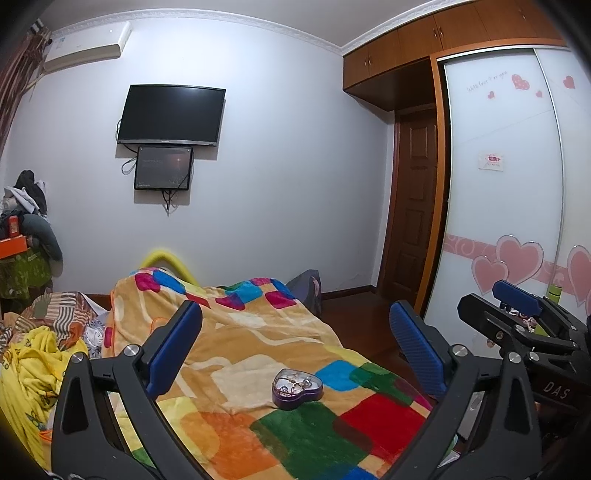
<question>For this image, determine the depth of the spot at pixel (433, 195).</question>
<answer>172.6 centimeters</answer>
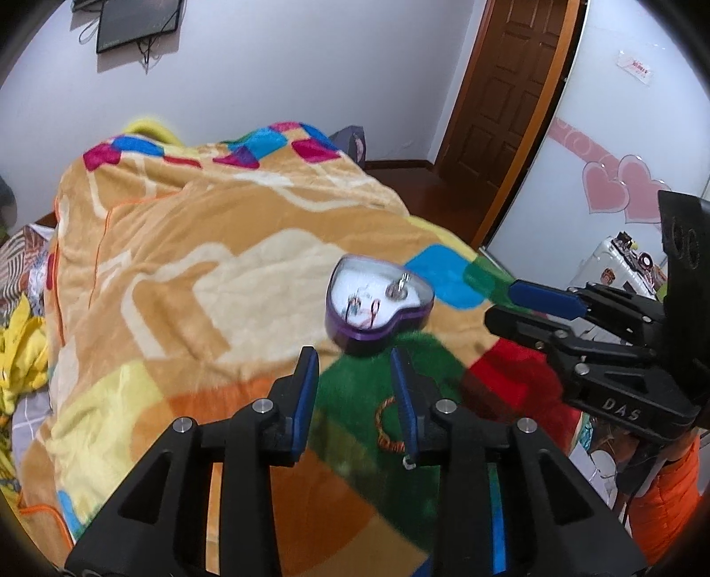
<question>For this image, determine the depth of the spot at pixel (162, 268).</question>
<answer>24.6 centimeters</answer>
